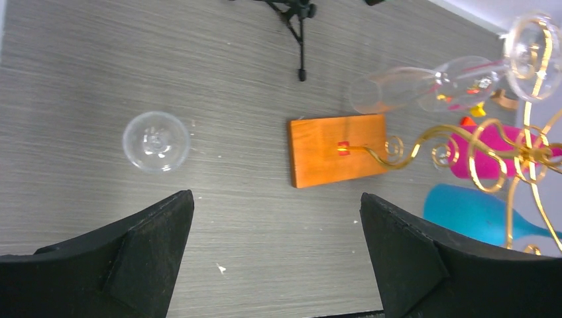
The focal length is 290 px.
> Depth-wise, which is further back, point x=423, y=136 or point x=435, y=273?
point x=423, y=136
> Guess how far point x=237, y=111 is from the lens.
0.479 m
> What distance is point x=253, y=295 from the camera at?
0.501 m
